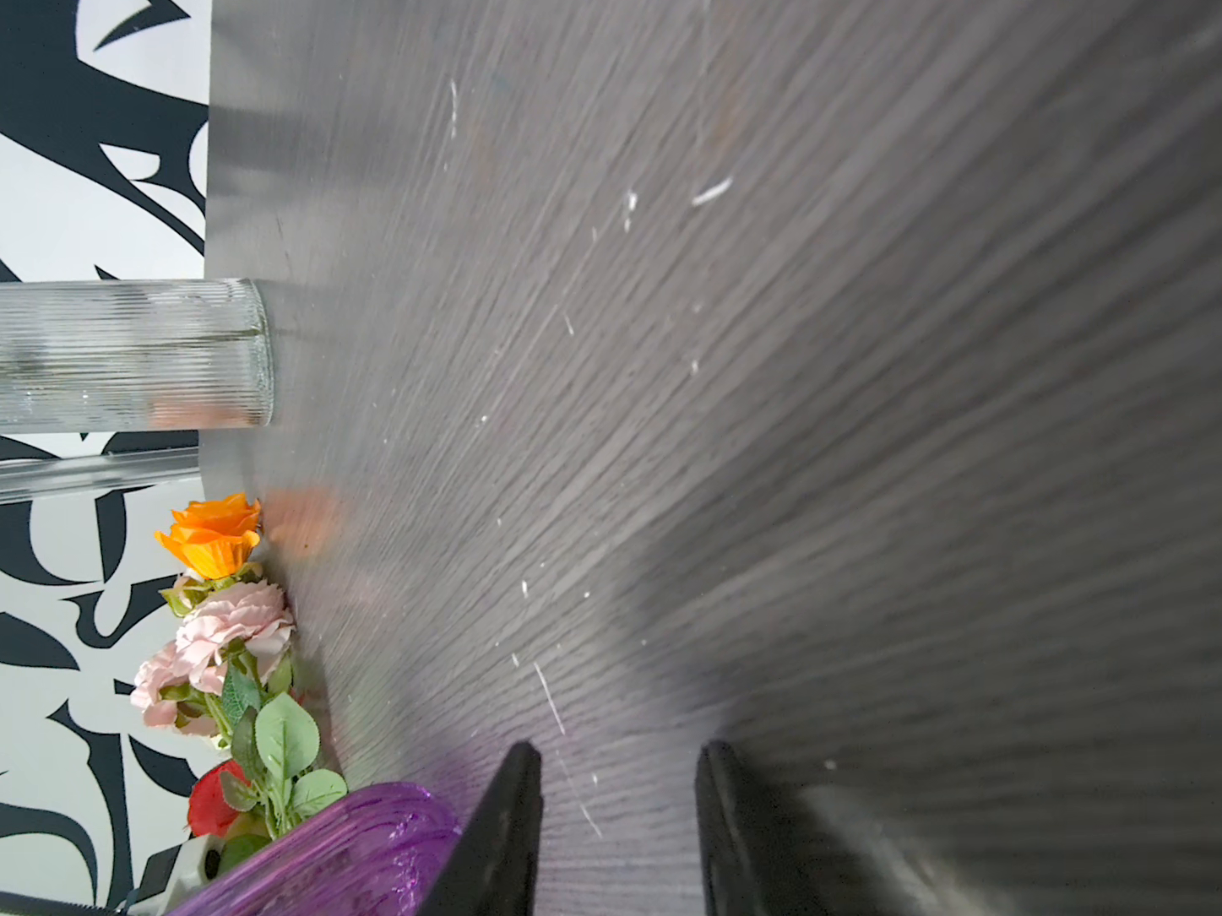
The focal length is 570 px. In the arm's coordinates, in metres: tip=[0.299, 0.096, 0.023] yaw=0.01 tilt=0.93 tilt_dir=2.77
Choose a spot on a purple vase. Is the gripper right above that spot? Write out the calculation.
Purple vase: at (336, 885)
Going straight down, the gripper lands at: (680, 734)
Error right in the image ≈ -0.098 m
Error up in the image ≈ -0.080 m
Image right, in the arm's axes = (cos(yaw), sin(yaw)) = (cos(0.01), sin(0.01)) = (1.000, 0.010)
Image up, in the arm's axes = (-sin(yaw), cos(yaw)) = (-0.010, 1.000)
Move = error right × image right + error up × image up = -0.098 × (1.000, 0.010) + (-0.080) × (-0.010, 1.000) = (-0.097, -0.081) m
Target = tip + move = (0.299, 0.096) + (-0.097, -0.081) = (0.202, 0.015) m
Distance to move = √((-0.097)² + (-0.081)²) = 0.126 m
Lined up (within 0.02 m)? 0.126 ≥ 0.02, so no
